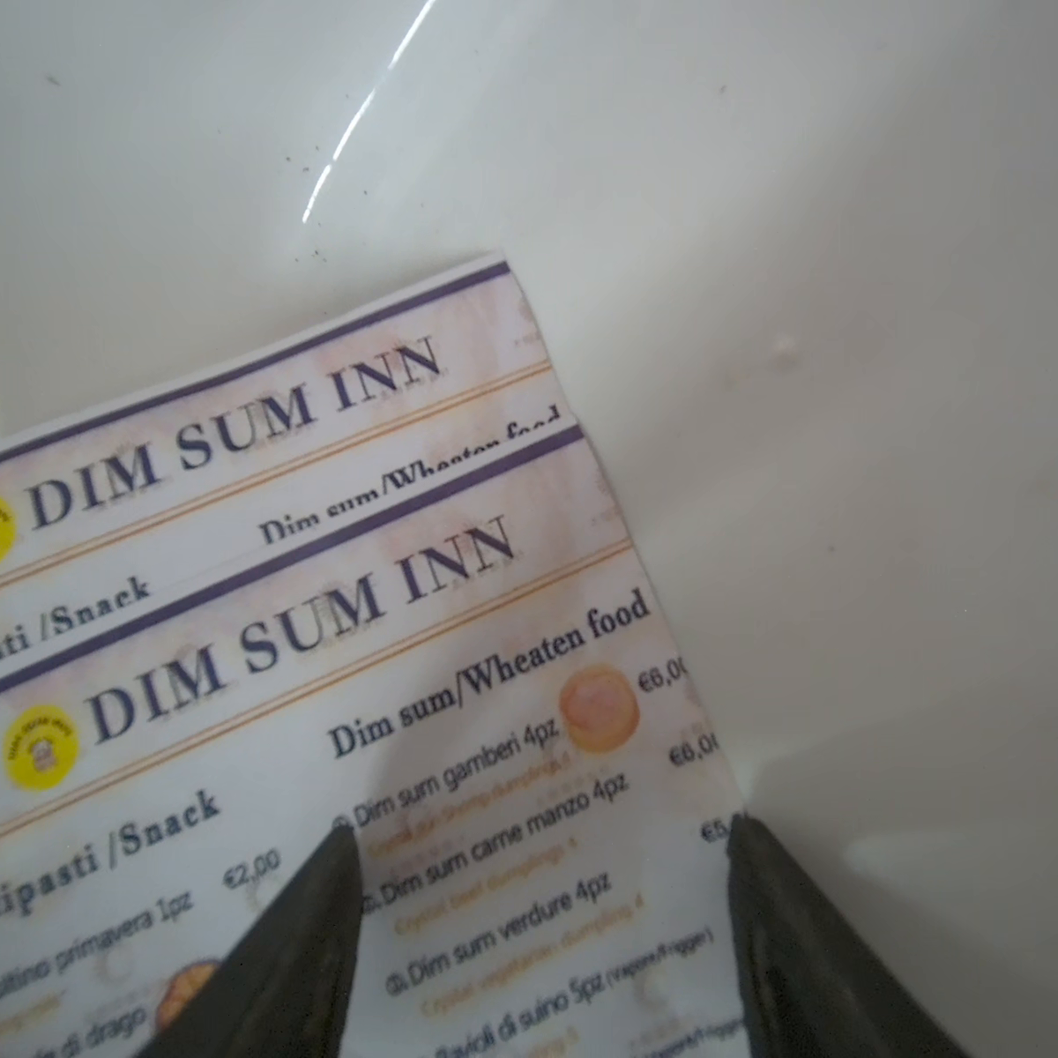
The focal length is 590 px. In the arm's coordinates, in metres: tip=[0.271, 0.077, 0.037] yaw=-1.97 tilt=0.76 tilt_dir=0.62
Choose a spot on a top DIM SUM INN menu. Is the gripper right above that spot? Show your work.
Top DIM SUM INN menu: at (149, 825)
Where the gripper would land: (554, 858)
Gap right in the image ≈ -0.054 m
Gap up in the image ≈ 0.003 m
Image right, in the arm's axes = (cos(yaw), sin(yaw)) = (cos(-1.97), sin(-1.97)) = (-0.389, -0.921)
Image up, in the arm's axes = (-sin(yaw), cos(yaw)) = (0.921, -0.389)
Move = gap right × image right + gap up × image up = -0.054 × (-0.389, -0.921) + 0.003 × (0.921, -0.389) = (0.024, 0.049) m
Target = tip + move = (0.271, 0.077) + (0.024, 0.049) = (0.295, 0.126) m
Distance to move = √(0.024² + 0.049²) = 0.055 m
Lined up (within 0.02 m)? 0.055 ≥ 0.02, so no
